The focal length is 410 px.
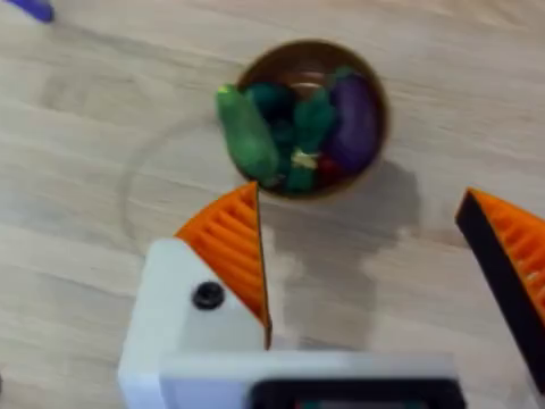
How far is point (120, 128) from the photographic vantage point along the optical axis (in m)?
0.460

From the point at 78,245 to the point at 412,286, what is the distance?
1.227ft

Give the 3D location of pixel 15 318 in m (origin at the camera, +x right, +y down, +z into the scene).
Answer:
(-0.295, 0.131, 0.464)

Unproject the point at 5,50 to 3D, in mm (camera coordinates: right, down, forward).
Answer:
(-304, -175, 462)

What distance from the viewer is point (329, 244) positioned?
455mm

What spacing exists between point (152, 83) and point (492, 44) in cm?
37.1

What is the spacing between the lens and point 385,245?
45.3 cm

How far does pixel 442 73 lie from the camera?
0.453 metres

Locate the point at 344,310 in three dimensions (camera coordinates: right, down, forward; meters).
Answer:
(0.078, 0.116, 0.453)

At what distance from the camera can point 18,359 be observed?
1.518 ft

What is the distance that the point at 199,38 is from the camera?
18.20 inches

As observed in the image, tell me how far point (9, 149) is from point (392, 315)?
0.467 m

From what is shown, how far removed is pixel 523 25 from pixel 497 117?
10.1 centimetres

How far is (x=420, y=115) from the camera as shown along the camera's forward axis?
454mm

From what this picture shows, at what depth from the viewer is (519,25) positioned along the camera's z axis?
450 mm

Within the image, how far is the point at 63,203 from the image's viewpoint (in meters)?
0.463

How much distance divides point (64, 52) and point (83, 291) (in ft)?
0.888

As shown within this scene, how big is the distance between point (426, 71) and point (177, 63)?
27.3 cm
